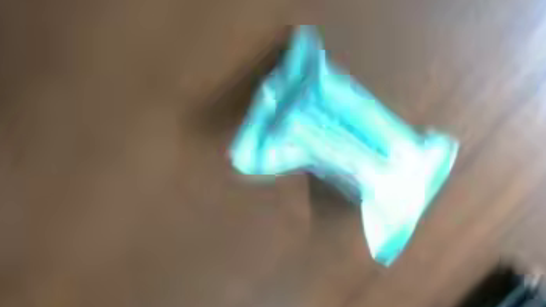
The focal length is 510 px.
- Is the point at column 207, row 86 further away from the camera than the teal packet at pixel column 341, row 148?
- Yes.
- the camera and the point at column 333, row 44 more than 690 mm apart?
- No.
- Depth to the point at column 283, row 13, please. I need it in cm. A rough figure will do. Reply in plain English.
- Measured from the camera, the point at column 283, row 13 is 30 cm away.
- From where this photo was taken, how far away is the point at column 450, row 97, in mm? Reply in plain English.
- The distance from the camera to the point at column 450, row 97 is 305 mm.
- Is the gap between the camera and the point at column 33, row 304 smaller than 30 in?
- Yes.
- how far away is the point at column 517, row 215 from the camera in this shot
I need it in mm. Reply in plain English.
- In camera coordinates, the point at column 517, row 215 has a depth of 327 mm.
